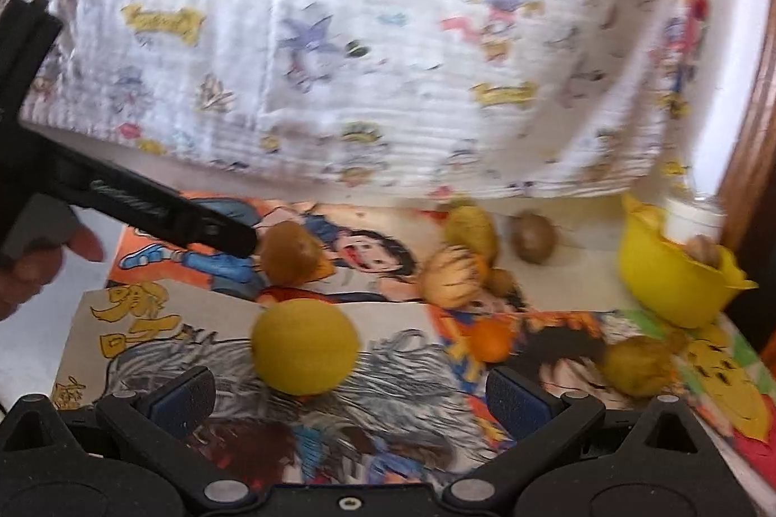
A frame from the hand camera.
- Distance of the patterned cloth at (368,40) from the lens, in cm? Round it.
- Roughly 30 centimetres from the viewpoint.
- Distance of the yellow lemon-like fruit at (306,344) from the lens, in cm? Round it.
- Roughly 21 centimetres from the viewpoint.
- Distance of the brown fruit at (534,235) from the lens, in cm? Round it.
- Roughly 44 centimetres from the viewpoint.
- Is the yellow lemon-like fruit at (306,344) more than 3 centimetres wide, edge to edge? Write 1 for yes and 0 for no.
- 1
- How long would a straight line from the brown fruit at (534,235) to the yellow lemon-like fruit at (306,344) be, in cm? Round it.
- Around 33 centimetres, point to point.
